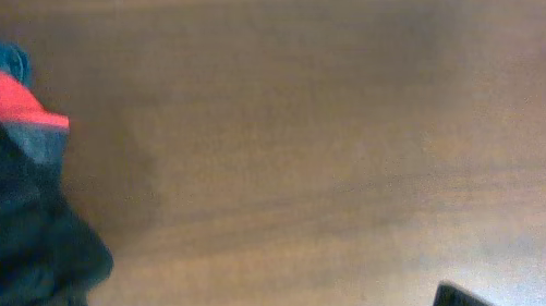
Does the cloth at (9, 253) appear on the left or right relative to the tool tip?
Left
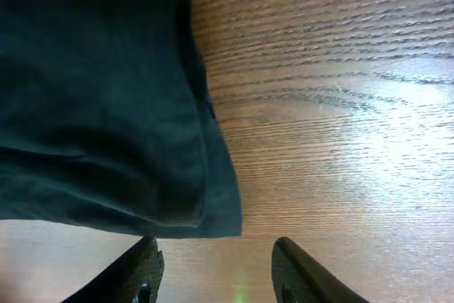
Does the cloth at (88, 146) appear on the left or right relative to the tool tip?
Left
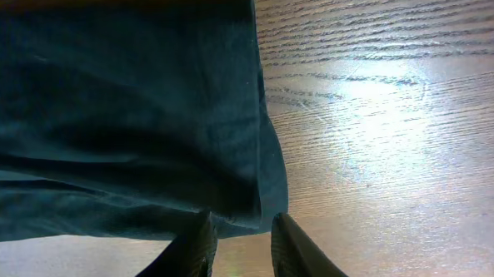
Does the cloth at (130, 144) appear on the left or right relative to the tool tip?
Left
